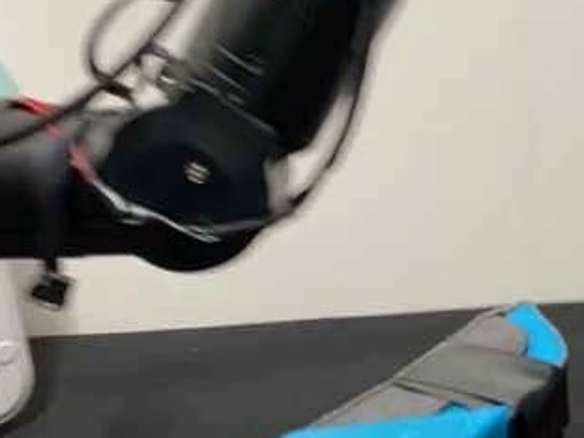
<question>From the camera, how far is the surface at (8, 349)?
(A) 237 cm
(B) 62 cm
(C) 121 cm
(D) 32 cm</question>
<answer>B</answer>
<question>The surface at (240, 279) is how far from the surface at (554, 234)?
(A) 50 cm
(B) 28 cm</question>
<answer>B</answer>
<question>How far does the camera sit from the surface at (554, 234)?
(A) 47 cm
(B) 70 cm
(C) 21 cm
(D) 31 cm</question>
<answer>B</answer>
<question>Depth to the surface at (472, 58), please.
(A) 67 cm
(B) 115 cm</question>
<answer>A</answer>
